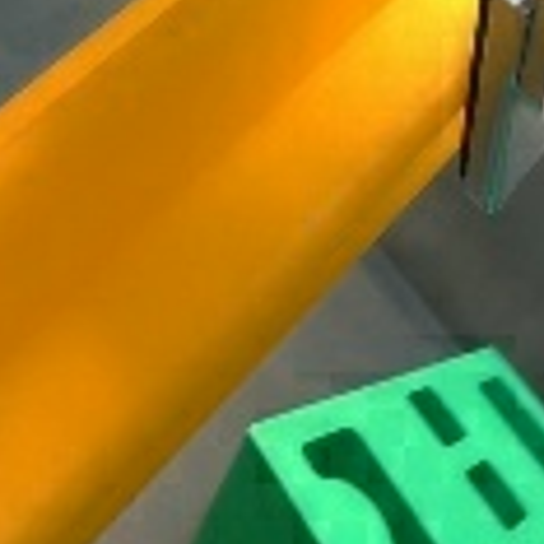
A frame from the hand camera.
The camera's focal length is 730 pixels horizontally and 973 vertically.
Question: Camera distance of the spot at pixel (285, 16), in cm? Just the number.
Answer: 10.9

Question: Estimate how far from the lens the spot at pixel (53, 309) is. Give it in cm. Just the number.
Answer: 10.3

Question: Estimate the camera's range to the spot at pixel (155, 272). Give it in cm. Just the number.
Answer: 10.5

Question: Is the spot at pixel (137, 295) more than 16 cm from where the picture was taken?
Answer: nope

